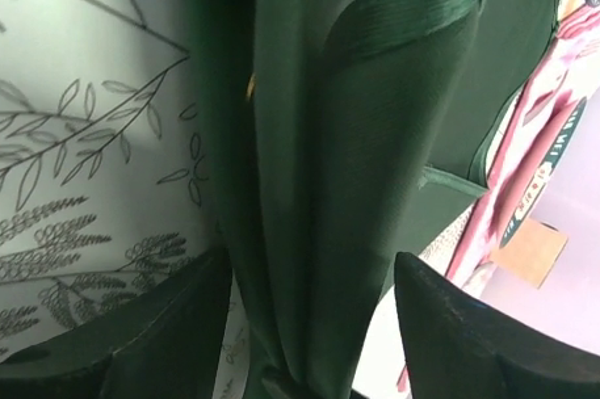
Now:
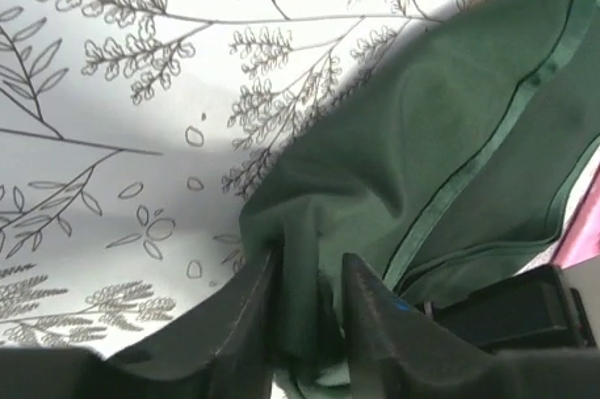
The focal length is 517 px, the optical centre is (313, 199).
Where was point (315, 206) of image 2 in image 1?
moved
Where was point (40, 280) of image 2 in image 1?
[87, 221]
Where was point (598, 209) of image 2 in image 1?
[493, 193]
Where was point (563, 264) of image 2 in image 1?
[467, 248]
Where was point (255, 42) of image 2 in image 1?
out of view
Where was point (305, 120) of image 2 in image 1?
hidden
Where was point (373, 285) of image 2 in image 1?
on the gripper
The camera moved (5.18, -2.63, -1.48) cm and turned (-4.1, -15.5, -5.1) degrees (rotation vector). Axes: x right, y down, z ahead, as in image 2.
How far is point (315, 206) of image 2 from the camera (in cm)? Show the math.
Match in image 1: it moved, so can't triangulate
Depth ≈ 14.6 cm
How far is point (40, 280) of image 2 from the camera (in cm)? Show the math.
Match in image 1: (87, 221)
Lens distortion: small
With the camera's turn undone = (87, 221) rotated by (4.1, 15.5, 5.1) degrees = (240, 171)
Parallax in x = 240 - 40 = 200 px
Pixels from centre = 240 - 313 = -73 px
Depth = (focal length · move right - pixels from centre · move ahead) / parallax = (517 · 5.18 - (-73) · (-1.48)) / 200 = (2678.06 - 108.04) / 200 = 2570.02 / 200 = 12.9 cm
